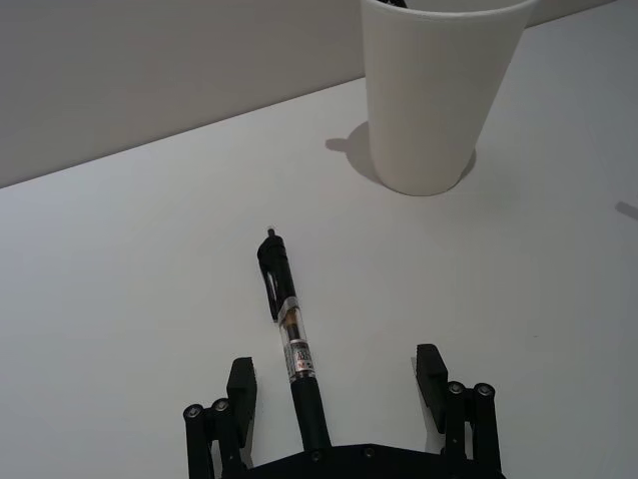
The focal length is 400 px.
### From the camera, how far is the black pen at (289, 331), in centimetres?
The black pen at (289, 331) sits about 19.3 cm away.

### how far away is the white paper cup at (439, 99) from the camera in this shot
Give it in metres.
0.195 m from the camera.

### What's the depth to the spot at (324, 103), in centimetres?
The camera is 33.8 cm from the spot at (324, 103).

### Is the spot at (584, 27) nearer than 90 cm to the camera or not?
yes

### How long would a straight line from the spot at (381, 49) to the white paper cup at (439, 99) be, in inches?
Close to 1.5 in.

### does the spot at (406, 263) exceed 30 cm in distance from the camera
no

